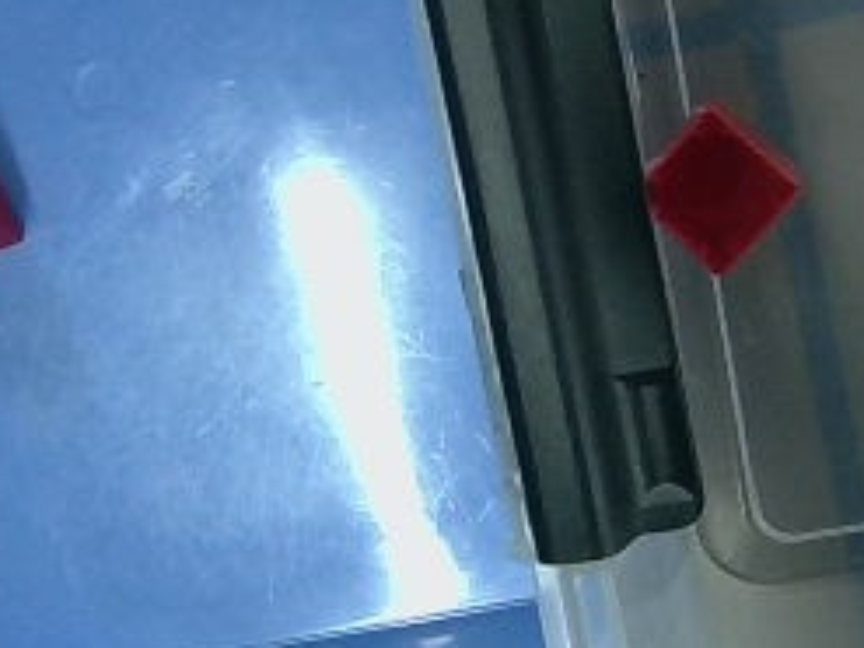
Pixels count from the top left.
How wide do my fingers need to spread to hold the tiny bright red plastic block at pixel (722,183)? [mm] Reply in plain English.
About 32 millimetres, judging by the image.
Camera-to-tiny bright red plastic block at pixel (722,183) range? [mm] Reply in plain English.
About 403 millimetres from the camera.
